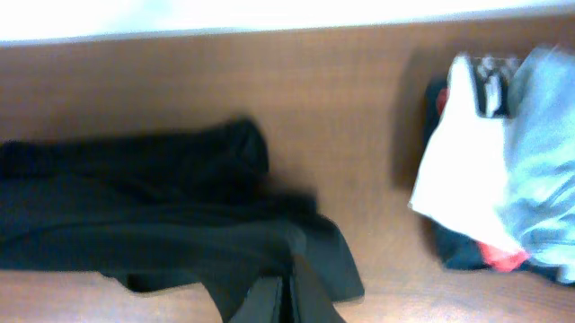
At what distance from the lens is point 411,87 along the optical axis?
0.436 meters

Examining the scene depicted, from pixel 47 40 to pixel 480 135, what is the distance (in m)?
0.732

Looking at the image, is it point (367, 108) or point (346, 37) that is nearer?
point (367, 108)

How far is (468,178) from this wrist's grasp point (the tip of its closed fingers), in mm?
309

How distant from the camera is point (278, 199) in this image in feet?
1.377

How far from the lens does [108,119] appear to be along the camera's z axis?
1.615ft

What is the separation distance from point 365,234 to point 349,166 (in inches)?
3.80

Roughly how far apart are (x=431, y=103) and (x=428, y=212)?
5.89 inches

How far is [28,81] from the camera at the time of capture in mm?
536

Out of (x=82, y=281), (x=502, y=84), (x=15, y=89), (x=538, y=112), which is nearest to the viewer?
(x=538, y=112)

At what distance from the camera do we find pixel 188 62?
1.637 ft

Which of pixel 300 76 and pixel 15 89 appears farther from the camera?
pixel 15 89

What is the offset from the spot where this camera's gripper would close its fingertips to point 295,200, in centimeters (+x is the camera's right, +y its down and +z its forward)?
(1.5, 2.2, 32.2)

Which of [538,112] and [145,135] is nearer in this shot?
[538,112]

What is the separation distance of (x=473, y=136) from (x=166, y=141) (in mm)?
424

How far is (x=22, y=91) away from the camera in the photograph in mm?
532

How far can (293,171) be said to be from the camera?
428 millimetres

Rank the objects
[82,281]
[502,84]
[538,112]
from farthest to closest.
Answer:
[82,281]
[502,84]
[538,112]

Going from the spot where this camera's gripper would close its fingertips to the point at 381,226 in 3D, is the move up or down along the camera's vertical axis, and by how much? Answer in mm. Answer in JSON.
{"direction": "down", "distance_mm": 54}

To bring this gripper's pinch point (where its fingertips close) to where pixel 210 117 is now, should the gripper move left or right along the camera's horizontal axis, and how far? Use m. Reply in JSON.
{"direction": "left", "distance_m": 0.119}

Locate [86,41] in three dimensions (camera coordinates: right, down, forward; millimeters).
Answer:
(-371, -223, 540)

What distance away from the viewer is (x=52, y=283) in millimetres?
435

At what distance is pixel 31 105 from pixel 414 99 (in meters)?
0.656

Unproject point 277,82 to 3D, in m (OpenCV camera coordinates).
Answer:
(-0.012, -0.124, 0.467)

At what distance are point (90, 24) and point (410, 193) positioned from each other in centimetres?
58.7

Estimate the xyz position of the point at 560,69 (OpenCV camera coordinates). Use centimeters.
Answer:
(29.2, -9.7, 30.7)

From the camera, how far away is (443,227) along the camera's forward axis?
0.346 meters
